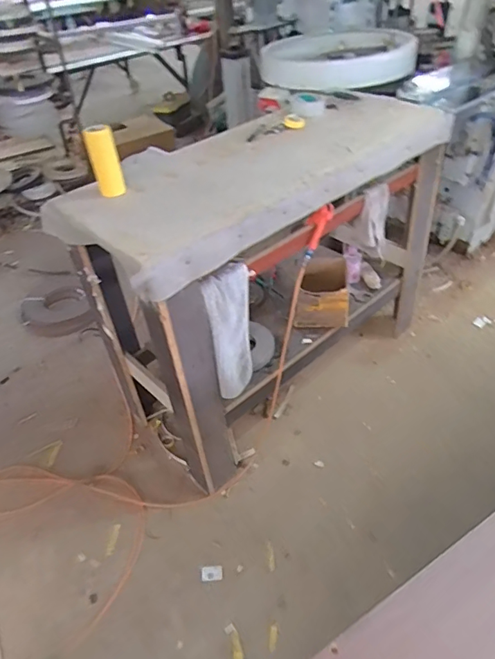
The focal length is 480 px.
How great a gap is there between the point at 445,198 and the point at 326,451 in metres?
1.32

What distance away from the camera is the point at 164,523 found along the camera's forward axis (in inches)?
62.13

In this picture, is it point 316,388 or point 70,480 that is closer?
point 70,480

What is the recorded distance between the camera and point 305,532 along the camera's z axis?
5.084ft

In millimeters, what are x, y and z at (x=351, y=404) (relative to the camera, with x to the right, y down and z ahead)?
(417, 301, 1932)

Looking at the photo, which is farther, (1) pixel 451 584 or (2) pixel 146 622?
(2) pixel 146 622

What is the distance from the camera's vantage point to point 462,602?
65.5cm

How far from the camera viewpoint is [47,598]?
1422 millimetres

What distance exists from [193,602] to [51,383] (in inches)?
44.40

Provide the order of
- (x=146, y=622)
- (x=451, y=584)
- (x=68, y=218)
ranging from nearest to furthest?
(x=451, y=584)
(x=68, y=218)
(x=146, y=622)

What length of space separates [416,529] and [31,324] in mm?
1927

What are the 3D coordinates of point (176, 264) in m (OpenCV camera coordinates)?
(-0.157, -0.144, 1.065)

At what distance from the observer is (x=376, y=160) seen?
54.88 inches

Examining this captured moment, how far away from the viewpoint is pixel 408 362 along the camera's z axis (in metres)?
2.07

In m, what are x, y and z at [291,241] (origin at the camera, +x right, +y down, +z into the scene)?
(0.123, -0.247, 1.344)

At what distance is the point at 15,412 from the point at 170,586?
3.261 ft

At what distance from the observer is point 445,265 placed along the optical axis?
2482 millimetres

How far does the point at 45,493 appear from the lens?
168.4cm

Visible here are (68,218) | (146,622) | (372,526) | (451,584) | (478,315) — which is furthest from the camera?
(478,315)

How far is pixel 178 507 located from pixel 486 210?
5.997ft

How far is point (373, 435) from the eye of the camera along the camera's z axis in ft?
5.94

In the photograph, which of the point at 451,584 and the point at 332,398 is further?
the point at 332,398

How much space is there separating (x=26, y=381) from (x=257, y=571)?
1291mm
